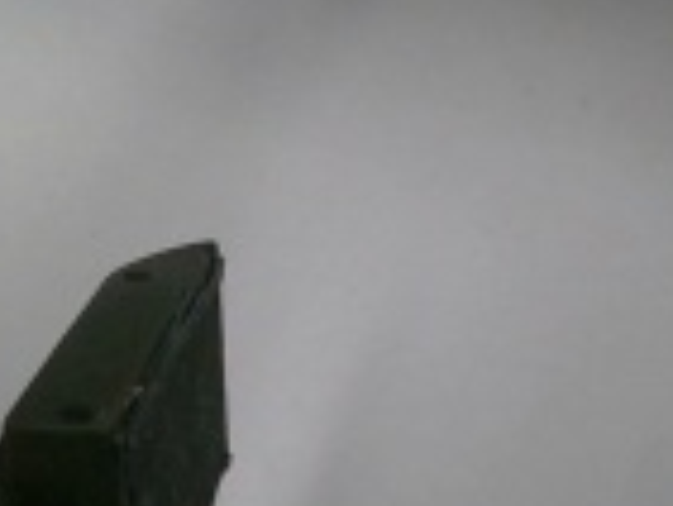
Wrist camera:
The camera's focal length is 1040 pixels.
how far is it the surface at <212, 312> to the surface at <599, 412>
In millimetres, please. Just the number.
Answer:
122
i need the depth for the surface at <446, 73>
In millimetres, please. Just the number.
Answer:
234
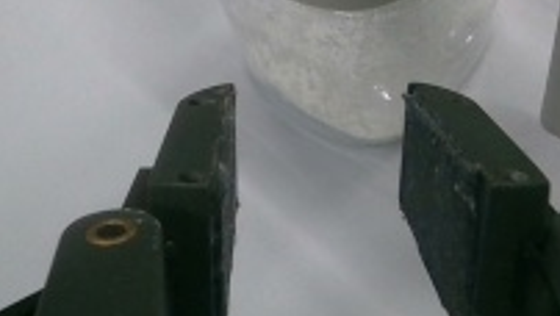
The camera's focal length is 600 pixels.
how far is it the surface at <176, 259> to the surface at <123, 248>
In millimetres, please. Just the number.
Answer:
9
i need the depth for the surface at <408, 34>
In millimetres, please. Just the number.
Answer:
146
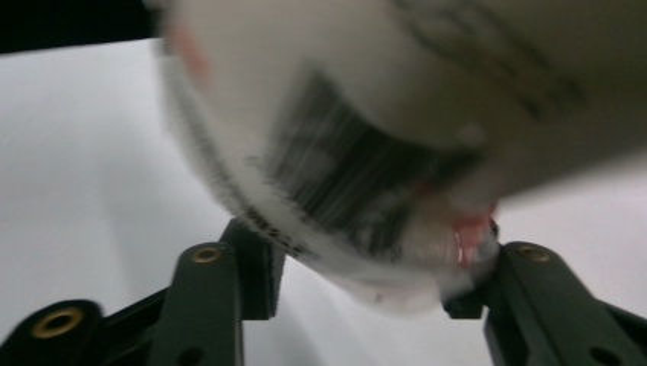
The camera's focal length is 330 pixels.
how far is it the surface at <533, 220> to the surface at <109, 51>
In millimetres, please. Just the number.
Answer:
400
i need the depth for the surface at <621, 191>
In millimetres, please. Just the number.
Answer:
216
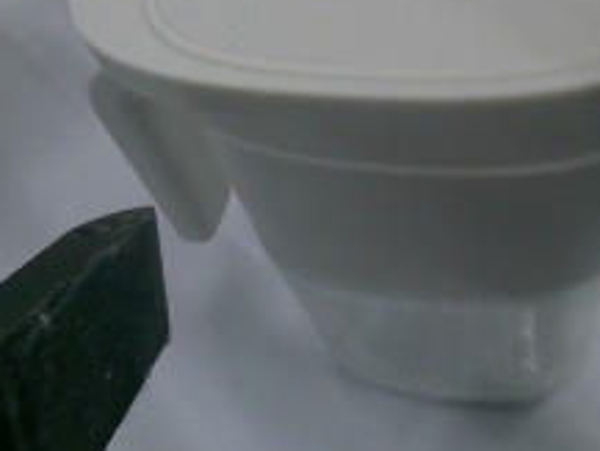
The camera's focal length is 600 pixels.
how far is it the surface at <371, 438> to the surface at <164, 380>
In millimetres, please. Just the number.
Answer:
63
i need the depth for the surface at <56, 197>
In millimetres, please. Just the number.
Answer:
234
